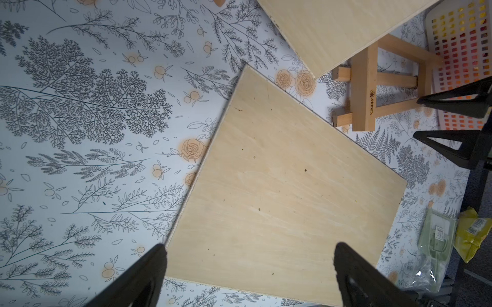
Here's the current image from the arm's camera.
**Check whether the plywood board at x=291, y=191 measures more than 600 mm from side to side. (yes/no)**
no

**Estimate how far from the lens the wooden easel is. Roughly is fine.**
281 mm

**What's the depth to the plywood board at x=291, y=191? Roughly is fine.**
293 mm

